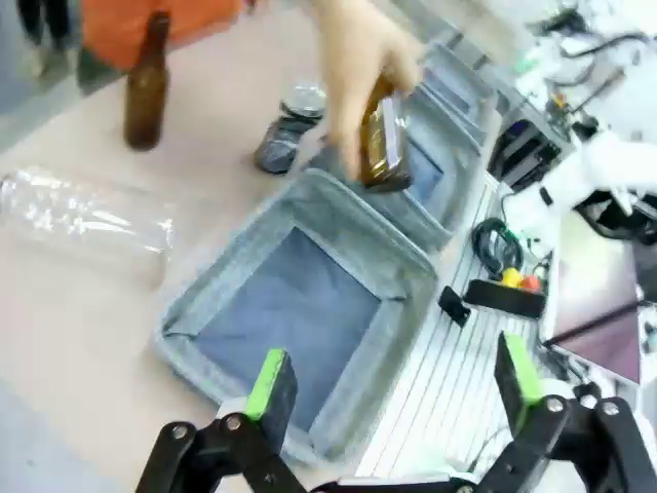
Q: From the camera's point of view, which is nearer: the point at (630, 282) or the point at (366, 463)?
A: point at (366, 463)
Q: From the camera's point of view, which is nearer: the point at (148, 33) or the point at (391, 311)?
A: point at (148, 33)
Q: From the camera's point of view, which is nearer: the point at (114, 32) or the point at (175, 200)?
A: point at (175, 200)
Q: Find the real distance, not the image one, between the point at (366, 463) and the point at (148, 33). In m, please. Roughly is fine. Leave out the unit.
A: 0.64
Q: does the point at (466, 34) exceed 3 m in distance from the camera
Answer yes or no.
A: No
Q: Roughly how far is the point at (391, 311) from the point at (630, 282) in the actual scene (m)? Roughly is fine. Leave out the unit.
A: 0.98
